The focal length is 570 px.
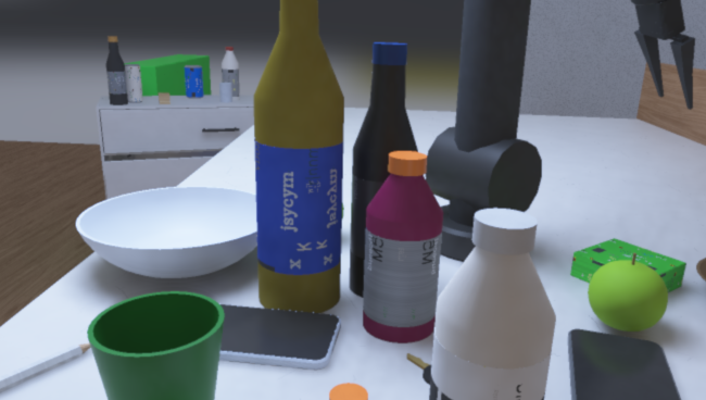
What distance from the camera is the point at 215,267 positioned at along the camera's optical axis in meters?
0.550

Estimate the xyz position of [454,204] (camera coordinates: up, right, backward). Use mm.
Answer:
(-6, 115, -641)

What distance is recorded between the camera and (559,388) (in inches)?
16.11

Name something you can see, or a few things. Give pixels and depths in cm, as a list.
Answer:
- cup [163, 383]: 31.1 cm
- bottle [402, 253]: 43.9 cm

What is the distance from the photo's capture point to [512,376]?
268 millimetres

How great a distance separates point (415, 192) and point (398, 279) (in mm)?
70

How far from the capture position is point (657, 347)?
45.0 centimetres

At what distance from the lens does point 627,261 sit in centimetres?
48.8

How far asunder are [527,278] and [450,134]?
0.395 meters

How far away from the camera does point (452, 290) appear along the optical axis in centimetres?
28.3

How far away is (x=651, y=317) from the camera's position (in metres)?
0.462

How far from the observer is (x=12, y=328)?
0.473 meters

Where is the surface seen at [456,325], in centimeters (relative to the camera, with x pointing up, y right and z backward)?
(-6.0, 5.0, -27.2)

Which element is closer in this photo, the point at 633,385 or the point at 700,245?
the point at 633,385

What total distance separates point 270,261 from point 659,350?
325 mm

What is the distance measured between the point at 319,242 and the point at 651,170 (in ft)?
2.693
